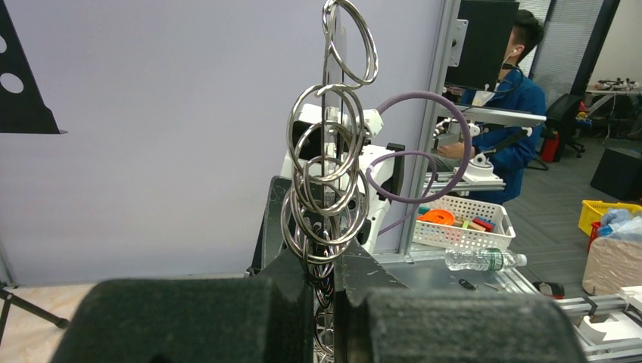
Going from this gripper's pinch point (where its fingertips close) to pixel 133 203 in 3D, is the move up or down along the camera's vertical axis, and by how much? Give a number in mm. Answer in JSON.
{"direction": "down", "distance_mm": 34}

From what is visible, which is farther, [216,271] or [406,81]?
[216,271]

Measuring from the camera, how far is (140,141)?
724 mm

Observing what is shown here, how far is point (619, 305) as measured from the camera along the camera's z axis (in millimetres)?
773

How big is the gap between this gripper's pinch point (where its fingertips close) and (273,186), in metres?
0.114

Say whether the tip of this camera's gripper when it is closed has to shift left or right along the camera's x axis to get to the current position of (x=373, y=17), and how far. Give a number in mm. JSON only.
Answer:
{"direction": "right", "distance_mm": 102}

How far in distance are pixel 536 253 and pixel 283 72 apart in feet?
7.833

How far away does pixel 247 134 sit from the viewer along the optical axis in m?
0.760

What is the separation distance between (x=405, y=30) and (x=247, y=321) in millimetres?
796

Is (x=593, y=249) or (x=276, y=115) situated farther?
(x=593, y=249)

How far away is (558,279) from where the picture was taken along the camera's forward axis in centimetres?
206.6

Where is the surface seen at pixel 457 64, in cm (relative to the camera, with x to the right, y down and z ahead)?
(34.9, -31.1, 86.5)

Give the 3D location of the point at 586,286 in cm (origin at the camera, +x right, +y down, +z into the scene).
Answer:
(162.2, 65.8, 201.7)

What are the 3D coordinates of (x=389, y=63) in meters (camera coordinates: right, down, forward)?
(0.145, -0.271, 0.747)

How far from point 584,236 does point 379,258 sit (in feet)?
8.214

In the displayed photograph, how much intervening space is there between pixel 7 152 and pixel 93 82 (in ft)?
0.803

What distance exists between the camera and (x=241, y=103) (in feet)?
2.393

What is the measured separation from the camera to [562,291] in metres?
0.868

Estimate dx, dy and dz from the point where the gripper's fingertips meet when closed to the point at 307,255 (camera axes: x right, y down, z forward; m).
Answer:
(-0.006, 0.003, -0.052)

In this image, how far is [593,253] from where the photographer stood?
1.969m

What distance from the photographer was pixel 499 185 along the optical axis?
1.344m

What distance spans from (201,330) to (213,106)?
752 millimetres

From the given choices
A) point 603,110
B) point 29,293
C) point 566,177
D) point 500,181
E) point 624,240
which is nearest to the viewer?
point 29,293

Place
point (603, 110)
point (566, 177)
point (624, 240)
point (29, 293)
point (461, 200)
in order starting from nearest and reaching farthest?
point (29, 293) → point (461, 200) → point (624, 240) → point (566, 177) → point (603, 110)

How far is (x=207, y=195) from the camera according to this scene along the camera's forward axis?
0.804 meters

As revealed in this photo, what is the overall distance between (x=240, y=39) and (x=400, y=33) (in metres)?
0.347

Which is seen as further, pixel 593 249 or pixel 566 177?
pixel 566 177
